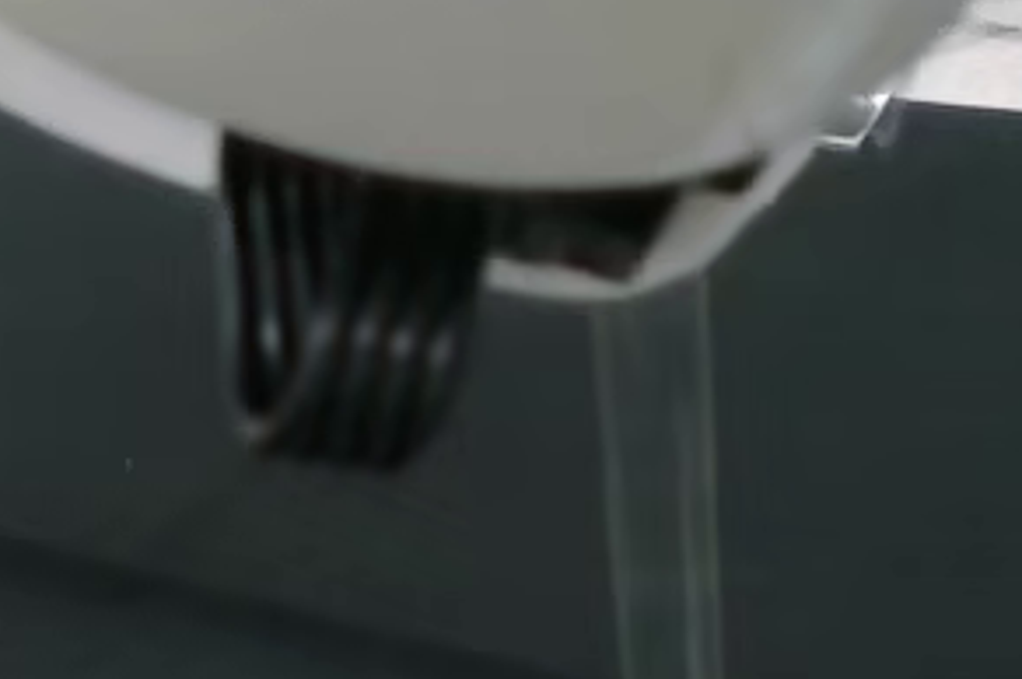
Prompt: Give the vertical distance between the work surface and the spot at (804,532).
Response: 0mm.

